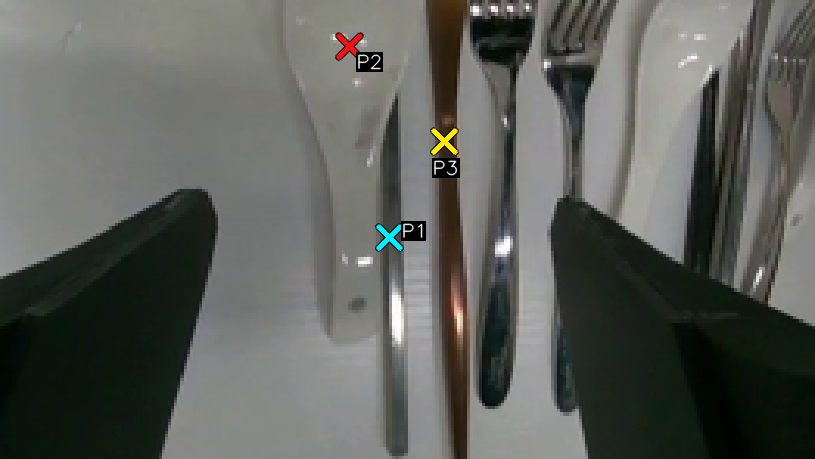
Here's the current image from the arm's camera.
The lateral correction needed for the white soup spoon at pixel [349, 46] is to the left.
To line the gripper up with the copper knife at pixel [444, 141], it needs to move 0.019 meters right.
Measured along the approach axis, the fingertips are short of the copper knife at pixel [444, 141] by 0.077 meters.
